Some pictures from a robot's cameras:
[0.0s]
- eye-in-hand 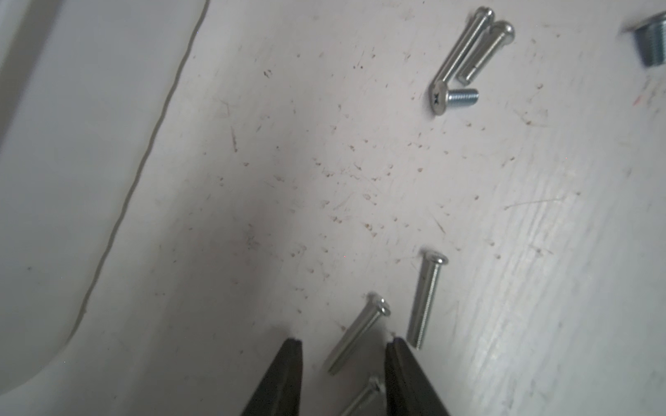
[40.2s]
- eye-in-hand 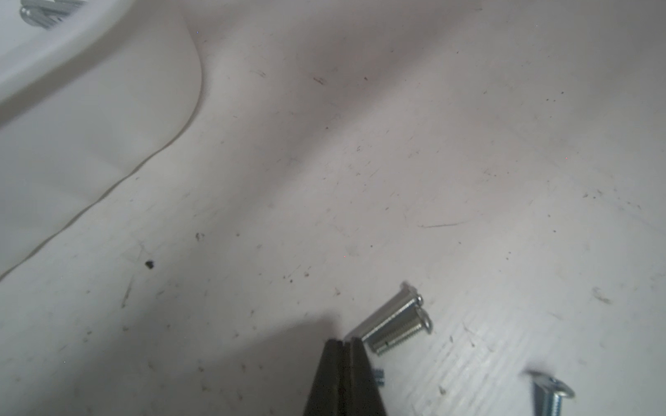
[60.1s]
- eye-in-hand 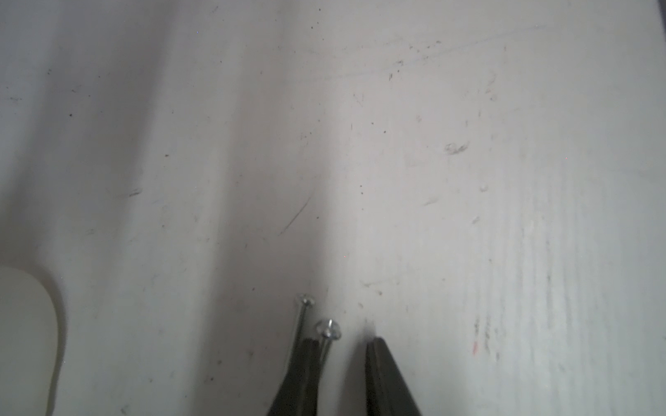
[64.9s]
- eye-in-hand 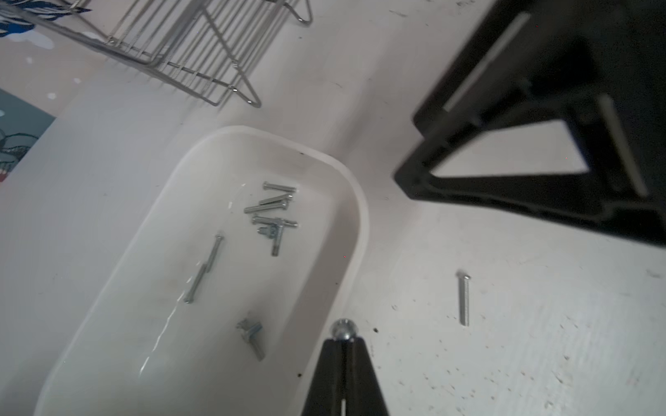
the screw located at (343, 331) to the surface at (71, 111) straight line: 49.9 centimetres.
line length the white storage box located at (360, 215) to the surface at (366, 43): 21.0 centimetres.
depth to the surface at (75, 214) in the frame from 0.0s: 11.0 centimetres.
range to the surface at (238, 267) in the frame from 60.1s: 12.4 centimetres.
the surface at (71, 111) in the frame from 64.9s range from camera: 39.5 centimetres.
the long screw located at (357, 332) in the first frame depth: 11.0 centimetres.
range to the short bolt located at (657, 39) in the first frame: 9.0 centimetres.
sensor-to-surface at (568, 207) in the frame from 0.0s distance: 9.7 centimetres.
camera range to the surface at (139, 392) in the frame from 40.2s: 10.7 centimetres.
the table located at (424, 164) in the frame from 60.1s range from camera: 11.0 centimetres.
